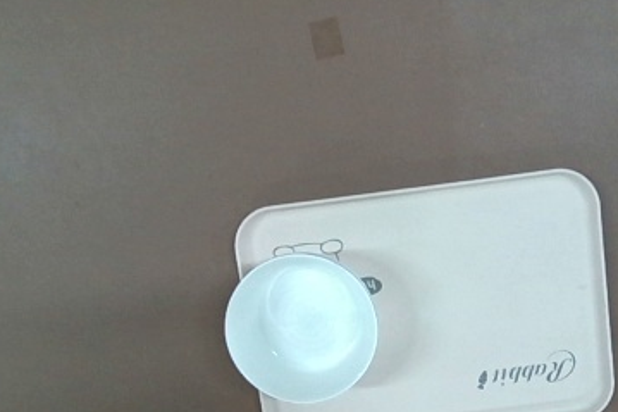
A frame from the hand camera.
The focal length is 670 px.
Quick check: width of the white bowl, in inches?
Around 4.7 inches
